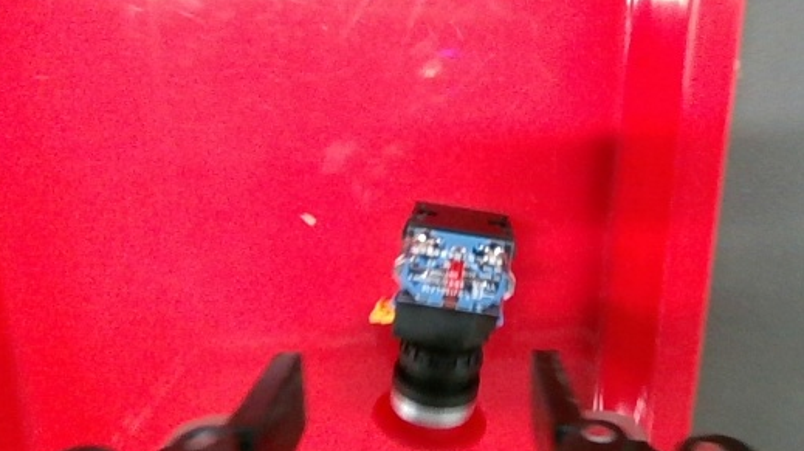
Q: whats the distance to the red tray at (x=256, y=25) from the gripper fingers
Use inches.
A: 5.1 inches
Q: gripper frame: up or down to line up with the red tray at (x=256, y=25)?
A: up
